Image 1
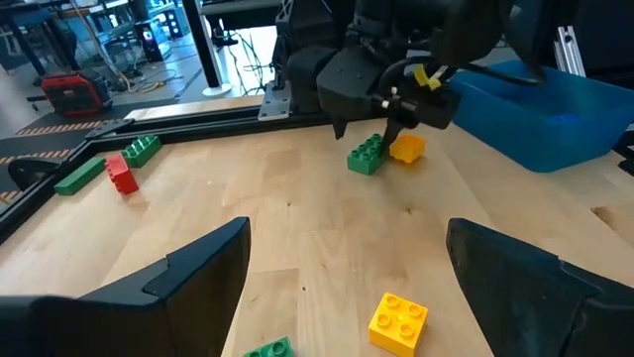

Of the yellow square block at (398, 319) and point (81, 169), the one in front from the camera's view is the yellow square block at (398, 319).
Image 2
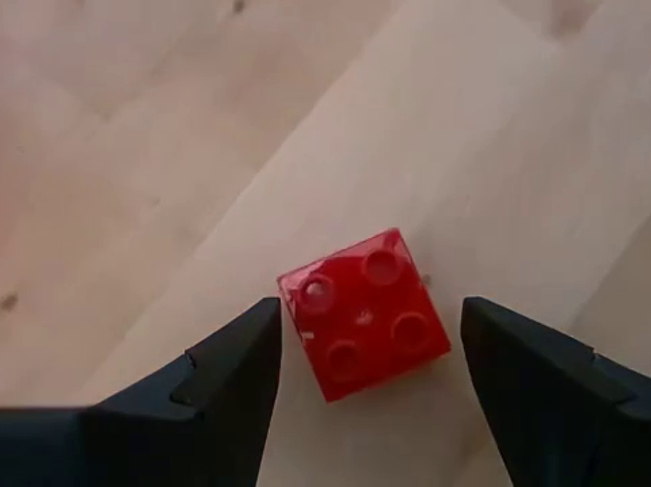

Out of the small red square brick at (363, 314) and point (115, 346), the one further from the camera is point (115, 346).
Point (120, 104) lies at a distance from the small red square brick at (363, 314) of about 97 millimetres.
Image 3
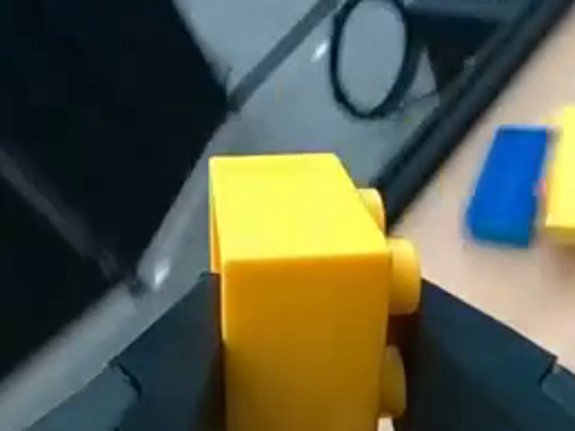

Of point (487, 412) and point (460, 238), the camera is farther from point (460, 238).
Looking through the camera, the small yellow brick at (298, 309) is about 86 millimetres away.
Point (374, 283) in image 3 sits 87 millimetres from the camera.
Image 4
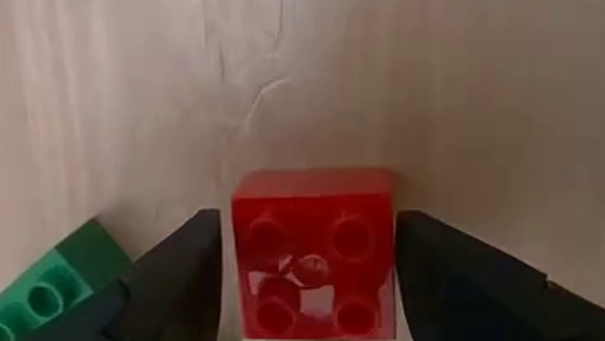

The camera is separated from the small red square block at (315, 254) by 105 millimetres.
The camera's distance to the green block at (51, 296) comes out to 118 millimetres.
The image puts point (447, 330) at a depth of 84 millimetres.
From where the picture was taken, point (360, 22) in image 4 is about 116 millimetres away.
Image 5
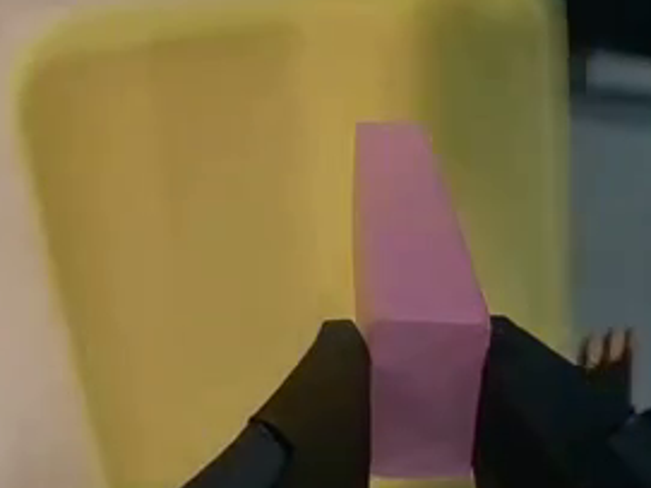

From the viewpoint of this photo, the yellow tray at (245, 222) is 230 millimetres away.
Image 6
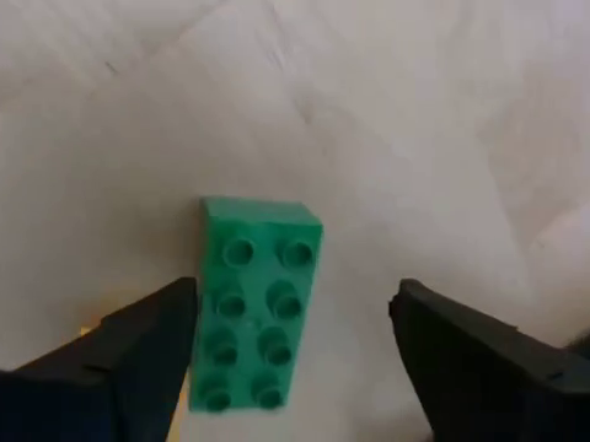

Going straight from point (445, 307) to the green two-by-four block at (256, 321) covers 47 millimetres.
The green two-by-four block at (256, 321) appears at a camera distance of 107 millimetres.
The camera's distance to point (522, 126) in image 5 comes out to 197 millimetres.
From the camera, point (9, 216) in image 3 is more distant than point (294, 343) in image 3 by 1276 millimetres.
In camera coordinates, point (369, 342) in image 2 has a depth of 98 millimetres.
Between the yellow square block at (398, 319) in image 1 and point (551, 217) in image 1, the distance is 195 millimetres.
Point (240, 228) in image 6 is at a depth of 97 millimetres.
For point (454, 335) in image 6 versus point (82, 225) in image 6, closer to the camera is point (454, 335) in image 6.
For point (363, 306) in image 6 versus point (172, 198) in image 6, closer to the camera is point (172, 198) in image 6.
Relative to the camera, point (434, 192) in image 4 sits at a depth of 124 millimetres.
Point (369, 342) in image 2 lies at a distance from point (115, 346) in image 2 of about 72 millimetres.
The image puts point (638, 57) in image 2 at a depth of 127 millimetres.
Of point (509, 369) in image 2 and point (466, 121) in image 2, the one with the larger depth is point (466, 121) in image 2.
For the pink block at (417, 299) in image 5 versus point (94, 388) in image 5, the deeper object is point (94, 388) in image 5.
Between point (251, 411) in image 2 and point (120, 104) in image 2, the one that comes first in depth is point (251, 411) in image 2.
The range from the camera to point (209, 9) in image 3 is 2186 millimetres.
